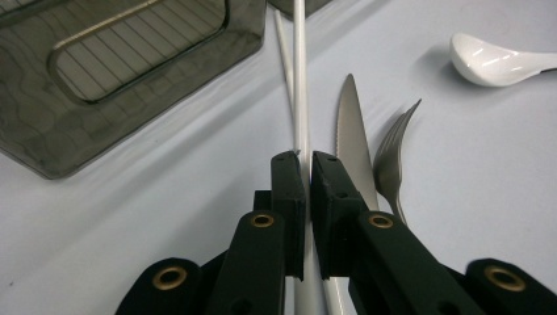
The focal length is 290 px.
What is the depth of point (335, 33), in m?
0.208
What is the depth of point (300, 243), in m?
0.077
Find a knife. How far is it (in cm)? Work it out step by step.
Position in the image: (352, 151)
Endpoints: (336, 147), (366, 141)
Apparent span = sqrt((366 - 336)**2 + (147 - 141)**2) = 31 px
Real span ~ 1.8 cm
Depth = focal length * real span / apparent span = 290 * 1.8 / 31 = 16.8 cm
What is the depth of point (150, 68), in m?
0.138
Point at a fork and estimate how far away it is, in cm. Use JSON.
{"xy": [388, 166], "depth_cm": 14.8}
